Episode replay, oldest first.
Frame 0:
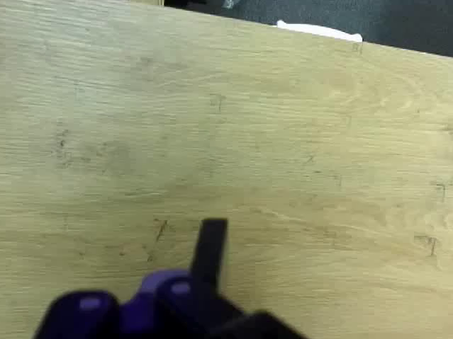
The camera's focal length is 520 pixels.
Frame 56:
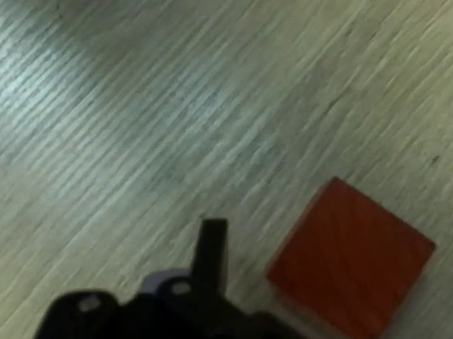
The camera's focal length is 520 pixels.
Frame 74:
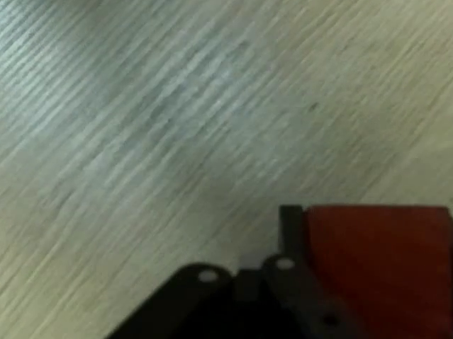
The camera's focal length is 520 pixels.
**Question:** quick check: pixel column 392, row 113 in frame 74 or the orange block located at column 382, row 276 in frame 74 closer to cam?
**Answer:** The orange block located at column 382, row 276 in frame 74.

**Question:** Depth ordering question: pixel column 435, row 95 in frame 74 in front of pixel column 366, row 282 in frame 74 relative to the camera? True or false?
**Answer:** false

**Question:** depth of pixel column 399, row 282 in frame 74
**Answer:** Estimated at 5.3 inches.

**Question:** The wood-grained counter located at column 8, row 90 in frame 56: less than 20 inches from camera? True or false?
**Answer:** true

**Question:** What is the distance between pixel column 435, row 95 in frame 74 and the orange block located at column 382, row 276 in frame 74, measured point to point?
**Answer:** roughly 4.9 inches

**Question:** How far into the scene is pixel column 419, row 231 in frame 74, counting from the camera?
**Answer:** About 5.6 inches.

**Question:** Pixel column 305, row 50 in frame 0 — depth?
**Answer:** Maybe 19.3 inches.

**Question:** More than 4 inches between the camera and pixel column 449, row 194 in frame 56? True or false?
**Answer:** true

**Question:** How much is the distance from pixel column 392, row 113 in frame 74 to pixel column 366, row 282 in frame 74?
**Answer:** It comes to 4.6 inches.

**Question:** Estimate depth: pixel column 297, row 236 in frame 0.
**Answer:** Roughly 20.5 inches from the viewpoint.

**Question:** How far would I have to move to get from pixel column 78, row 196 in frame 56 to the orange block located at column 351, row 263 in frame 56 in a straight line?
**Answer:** About 4.2 inches, straight-line.

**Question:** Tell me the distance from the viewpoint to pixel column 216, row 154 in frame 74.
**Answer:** Looks like 9.3 inches.

